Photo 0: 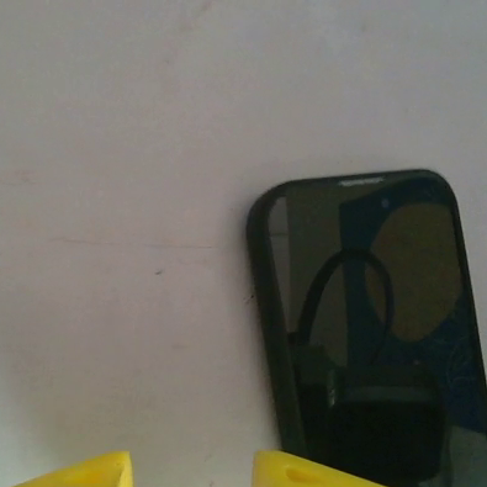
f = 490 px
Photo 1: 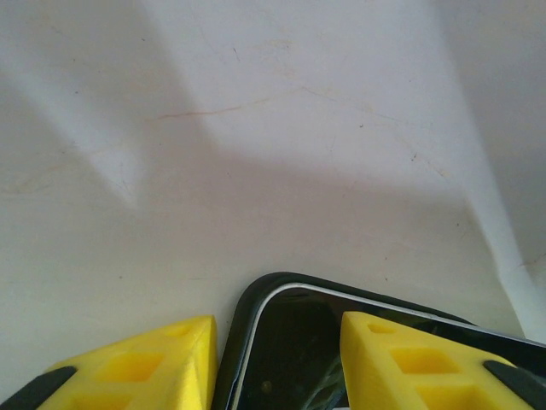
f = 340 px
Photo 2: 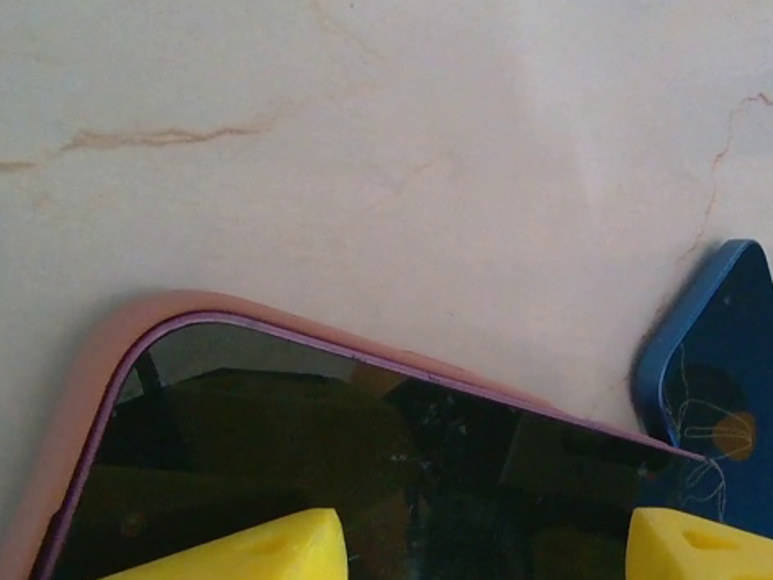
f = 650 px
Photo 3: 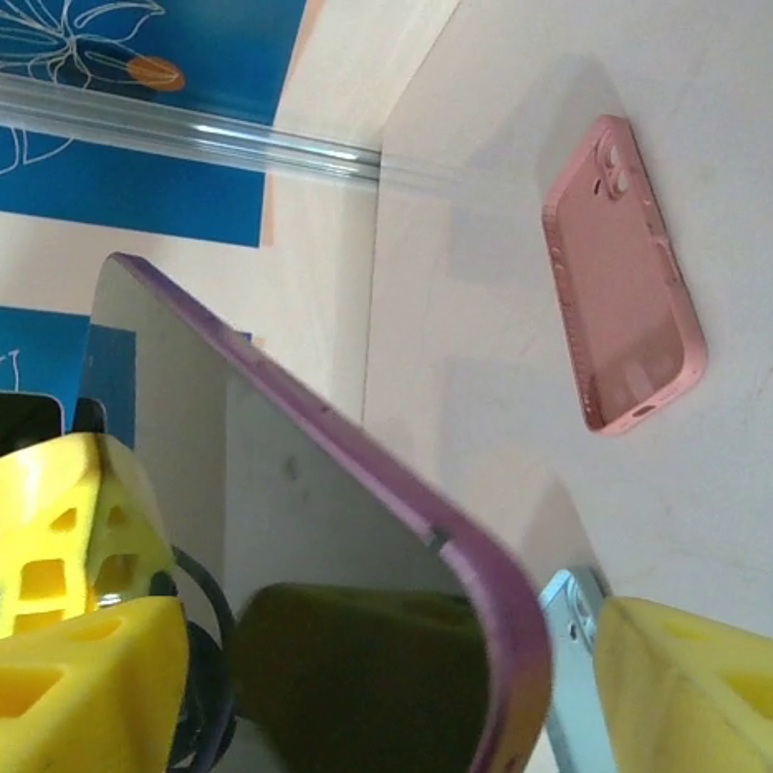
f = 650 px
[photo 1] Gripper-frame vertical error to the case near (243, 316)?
Up: 4 mm.
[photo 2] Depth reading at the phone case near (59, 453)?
Roughly 80 mm.
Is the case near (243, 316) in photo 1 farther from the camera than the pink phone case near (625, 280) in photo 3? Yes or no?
No.
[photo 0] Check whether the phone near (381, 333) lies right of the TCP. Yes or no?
Yes.
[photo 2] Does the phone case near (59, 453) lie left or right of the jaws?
Left.
